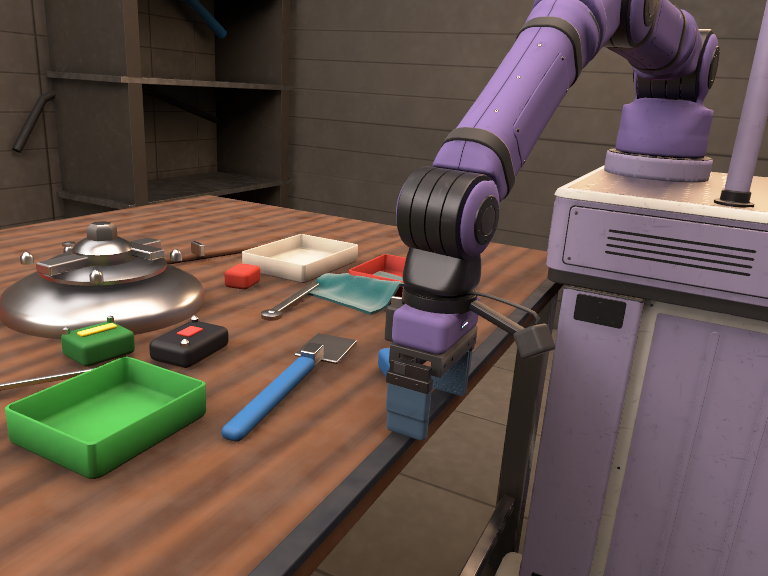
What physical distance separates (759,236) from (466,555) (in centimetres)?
104.5

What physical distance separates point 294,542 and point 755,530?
857mm

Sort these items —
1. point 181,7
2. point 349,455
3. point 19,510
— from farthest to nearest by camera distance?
point 181,7, point 349,455, point 19,510

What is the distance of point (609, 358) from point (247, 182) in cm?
263.9

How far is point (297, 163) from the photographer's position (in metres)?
3.52

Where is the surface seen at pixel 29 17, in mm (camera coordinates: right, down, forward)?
(-1414, -1079, 2482)

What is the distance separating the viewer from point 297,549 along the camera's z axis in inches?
16.75

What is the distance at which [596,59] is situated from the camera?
8.823ft

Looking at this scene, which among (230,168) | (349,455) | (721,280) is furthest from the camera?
(230,168)

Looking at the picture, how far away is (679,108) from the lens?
1121mm

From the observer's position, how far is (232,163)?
3.54 metres

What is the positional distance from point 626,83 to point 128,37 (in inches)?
80.11

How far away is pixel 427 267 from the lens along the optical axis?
55.9cm

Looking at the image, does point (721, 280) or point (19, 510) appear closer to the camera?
point (19, 510)

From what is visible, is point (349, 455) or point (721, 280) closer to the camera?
point (349, 455)

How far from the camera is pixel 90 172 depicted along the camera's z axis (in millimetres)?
2642

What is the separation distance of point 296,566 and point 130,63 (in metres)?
2.44

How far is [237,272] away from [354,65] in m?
2.53

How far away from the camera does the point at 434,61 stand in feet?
9.90

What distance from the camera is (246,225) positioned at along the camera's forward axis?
1.39m

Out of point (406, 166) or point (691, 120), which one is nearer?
point (691, 120)

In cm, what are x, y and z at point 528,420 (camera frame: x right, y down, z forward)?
(31.4, 28.8, 135.4)

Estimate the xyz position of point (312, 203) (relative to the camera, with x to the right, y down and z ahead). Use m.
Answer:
(-0.407, -0.481, 3.541)
